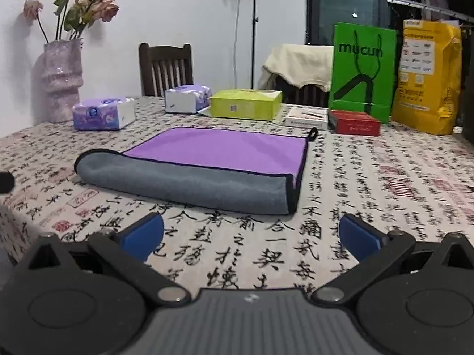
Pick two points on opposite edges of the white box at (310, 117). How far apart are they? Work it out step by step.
True size: about 10.0 cm
Edges: (286, 115), (327, 119)
Apparent size = sqrt((327 - 286)^2 + (119 - 115)^2) = 41 px
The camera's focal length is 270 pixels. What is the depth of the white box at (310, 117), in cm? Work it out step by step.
Depth = focal length * true size / apparent size = 270 * 10.0 / 41 = 65.9 cm
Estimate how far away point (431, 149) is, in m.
0.505
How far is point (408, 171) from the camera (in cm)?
39.2
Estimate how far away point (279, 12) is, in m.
1.972
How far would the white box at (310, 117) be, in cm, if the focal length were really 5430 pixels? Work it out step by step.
Depth = focal length * true size / apparent size = 5430 * 10.0 / 41 = 1324.4 cm
